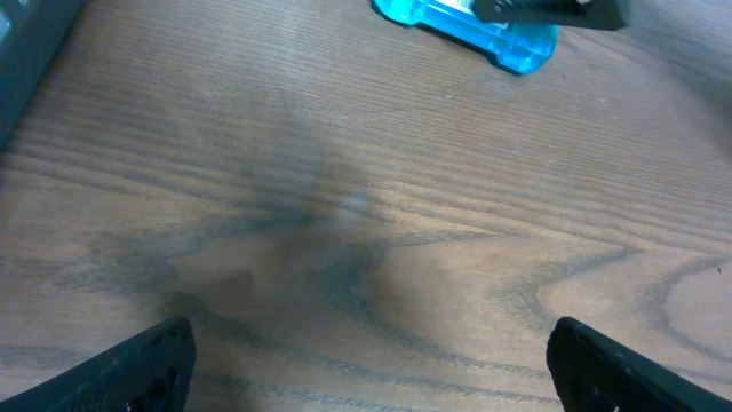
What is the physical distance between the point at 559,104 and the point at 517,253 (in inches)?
5.29

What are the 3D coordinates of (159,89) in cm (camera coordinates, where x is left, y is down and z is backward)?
(11.1, -6.2, -19.5)

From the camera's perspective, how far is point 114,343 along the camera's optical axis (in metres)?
0.15

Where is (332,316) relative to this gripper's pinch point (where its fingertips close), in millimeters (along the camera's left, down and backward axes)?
(17, 19, -84)

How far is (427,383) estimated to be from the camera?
0.593 feet

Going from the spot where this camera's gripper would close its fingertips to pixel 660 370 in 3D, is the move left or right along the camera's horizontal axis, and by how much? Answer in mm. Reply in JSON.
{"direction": "right", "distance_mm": 53}

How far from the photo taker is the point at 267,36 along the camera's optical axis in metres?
0.23

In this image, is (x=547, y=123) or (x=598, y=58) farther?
(x=598, y=58)

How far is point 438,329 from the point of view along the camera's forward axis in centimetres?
19.2

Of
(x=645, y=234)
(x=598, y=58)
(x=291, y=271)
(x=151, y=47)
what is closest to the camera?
(x=291, y=271)

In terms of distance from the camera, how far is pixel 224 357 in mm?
160

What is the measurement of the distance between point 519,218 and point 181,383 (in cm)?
20.2

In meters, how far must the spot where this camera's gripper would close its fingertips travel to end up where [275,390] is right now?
0.09

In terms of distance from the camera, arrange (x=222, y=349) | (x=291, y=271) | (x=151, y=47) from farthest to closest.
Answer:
1. (x=151, y=47)
2. (x=291, y=271)
3. (x=222, y=349)

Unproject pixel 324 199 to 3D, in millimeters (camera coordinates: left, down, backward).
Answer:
(24, -4, -200)

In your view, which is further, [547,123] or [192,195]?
[547,123]

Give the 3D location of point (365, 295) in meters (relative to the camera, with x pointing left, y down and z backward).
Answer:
(0.002, 0.045, -0.188)

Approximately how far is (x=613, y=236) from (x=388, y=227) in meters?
0.16

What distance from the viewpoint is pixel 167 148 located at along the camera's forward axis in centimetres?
18.5

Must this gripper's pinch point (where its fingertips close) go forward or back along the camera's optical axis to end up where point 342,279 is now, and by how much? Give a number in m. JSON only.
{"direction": "forward", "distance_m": 0.092}

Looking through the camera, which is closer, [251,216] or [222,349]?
[222,349]

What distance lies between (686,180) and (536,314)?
19.6 centimetres

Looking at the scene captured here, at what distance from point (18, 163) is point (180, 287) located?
0.298ft

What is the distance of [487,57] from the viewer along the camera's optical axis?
277 millimetres

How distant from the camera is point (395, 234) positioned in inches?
8.06

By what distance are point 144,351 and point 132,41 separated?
0.618ft

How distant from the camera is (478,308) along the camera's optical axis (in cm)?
20.3
